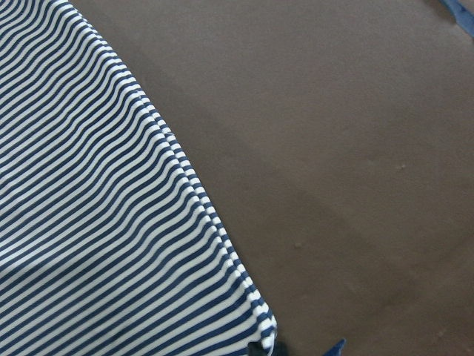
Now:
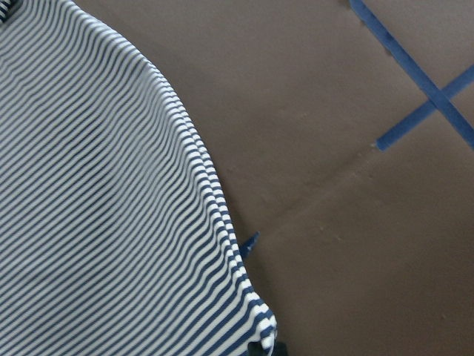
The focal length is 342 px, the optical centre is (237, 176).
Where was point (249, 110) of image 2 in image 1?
[321, 160]
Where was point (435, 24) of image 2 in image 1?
out of view
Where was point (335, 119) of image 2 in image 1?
[448, 173]
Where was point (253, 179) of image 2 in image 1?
[333, 258]
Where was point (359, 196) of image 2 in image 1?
out of view
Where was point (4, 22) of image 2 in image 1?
out of view
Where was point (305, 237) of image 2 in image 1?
[416, 347]
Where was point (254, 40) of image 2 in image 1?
[324, 66]
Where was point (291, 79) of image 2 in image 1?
[379, 118]
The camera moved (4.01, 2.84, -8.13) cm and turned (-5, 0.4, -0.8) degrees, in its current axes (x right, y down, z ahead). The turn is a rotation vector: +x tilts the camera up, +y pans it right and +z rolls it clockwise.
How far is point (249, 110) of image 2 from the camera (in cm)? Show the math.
Match in image 1: (321, 160)
Lens distortion: small
Corrected for the turn = (321, 160) rotated by (5, -0.4, 0.8) degrees = (320, 131)
Shift in x = 320 - 249 = 71 px
Pixels from centre = 320 - 237 = 83 px
Depth = (focal length * move right - pixels from centre * move ahead) / shift = (342 * 4.01 - 83 * (-8.13)) / 71 = (1371.42 - (-674.79)) / 71 = 2046.21 / 71 = 28.8 cm
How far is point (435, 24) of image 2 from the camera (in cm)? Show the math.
Match in image 1: out of view, so can't triangulate
Depth ~ 26.9 cm
